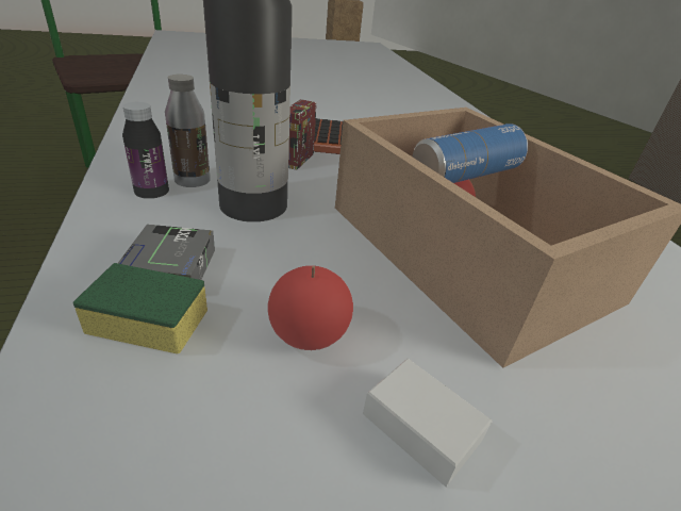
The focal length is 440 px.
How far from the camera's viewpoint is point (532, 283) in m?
0.336

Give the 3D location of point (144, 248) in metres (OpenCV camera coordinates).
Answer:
(-0.194, -0.007, 0.430)

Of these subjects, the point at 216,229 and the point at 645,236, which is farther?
the point at 216,229

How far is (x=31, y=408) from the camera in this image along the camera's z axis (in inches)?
12.31

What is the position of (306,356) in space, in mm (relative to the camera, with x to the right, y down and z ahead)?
(-29, 87, 375)

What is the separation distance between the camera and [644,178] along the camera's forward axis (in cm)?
233.9

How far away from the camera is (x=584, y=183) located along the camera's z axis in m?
0.474

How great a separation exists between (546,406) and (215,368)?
272mm

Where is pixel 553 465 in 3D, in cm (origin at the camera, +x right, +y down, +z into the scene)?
(15.4, 15.2, 31.4)

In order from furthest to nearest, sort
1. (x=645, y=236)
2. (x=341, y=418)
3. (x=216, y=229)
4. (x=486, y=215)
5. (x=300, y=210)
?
(x=300, y=210), (x=216, y=229), (x=645, y=236), (x=486, y=215), (x=341, y=418)

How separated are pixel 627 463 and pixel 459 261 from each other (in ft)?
0.646

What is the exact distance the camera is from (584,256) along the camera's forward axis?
33.9 cm

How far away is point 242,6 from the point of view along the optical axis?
403mm

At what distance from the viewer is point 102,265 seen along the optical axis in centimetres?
44.6

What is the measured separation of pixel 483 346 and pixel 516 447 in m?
0.096

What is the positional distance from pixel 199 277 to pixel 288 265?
0.094m

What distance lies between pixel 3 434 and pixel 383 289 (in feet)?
1.082

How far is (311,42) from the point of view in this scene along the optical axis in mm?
1494

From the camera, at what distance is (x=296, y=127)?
63.0 cm

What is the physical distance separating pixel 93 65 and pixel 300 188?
4.843 ft

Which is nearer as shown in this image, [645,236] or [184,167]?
[645,236]

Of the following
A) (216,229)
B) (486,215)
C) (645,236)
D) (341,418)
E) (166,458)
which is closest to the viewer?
(166,458)

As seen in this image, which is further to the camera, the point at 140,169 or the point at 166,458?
the point at 140,169
